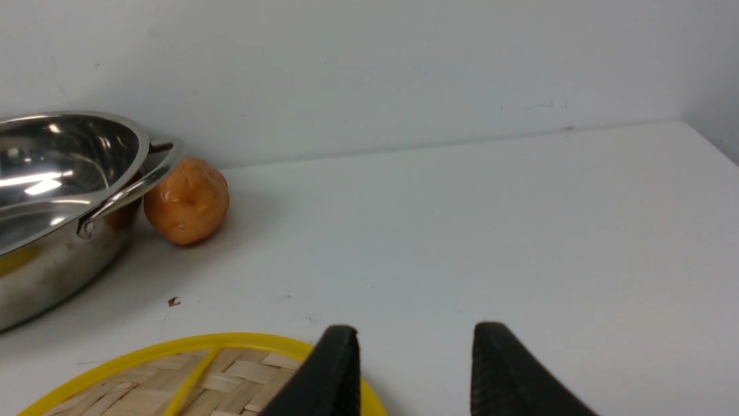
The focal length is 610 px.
For the log: distance between the point at (x=493, y=39) and the point at (x=287, y=271) (inches)? Roughly is fine. Leave out the unit.
Answer: 11
Depth of the point at (x=200, y=71) from the viewer (inches)? Roughly is fine. Leave out the unit.
Answer: 22
what depth is the point at (x=287, y=271) at
[inches] Roughly is fine. Leave out the unit.
Answer: 17
please estimate depth for the point at (x=285, y=28)
[inches] Roughly is fine. Leave out the unit.
Answer: 21
Which is closest to the camera between the point at (x=189, y=246) and the point at (x=314, y=319)?
Answer: point at (x=314, y=319)
Guess how far the point at (x=222, y=255) is from the lens. [inches] Roughly is fine. Leave out the unit.
Answer: 18
